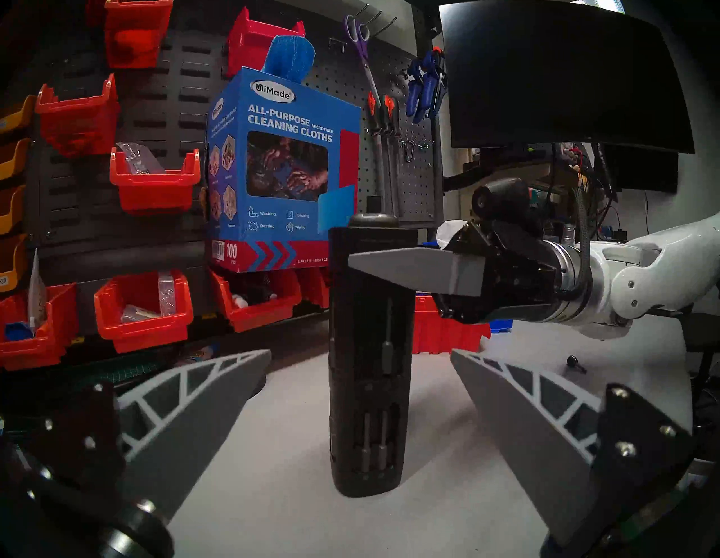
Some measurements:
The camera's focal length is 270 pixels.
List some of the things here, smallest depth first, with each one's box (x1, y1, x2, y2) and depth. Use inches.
1. clear plastic bag: [116, 142, 166, 174]; 11.7 in
2. red plastic bin: [109, 147, 200, 215]; 12.0 in
3. blue cleaning cloth box: [206, 68, 361, 272]; 12.6 in
4. red plastic bin: [227, 7, 305, 76]; 14.1 in
5. red plastic bin: [94, 270, 194, 353]; 15.0 in
6. red plastic bin: [208, 268, 302, 333]; 15.5 in
7. red plastic bin: [296, 267, 330, 308]; 16.4 in
8. red plastic bin: [413, 295, 491, 354]; 16.7 in
9. purple scissors: [344, 15, 380, 105]; 19.8 in

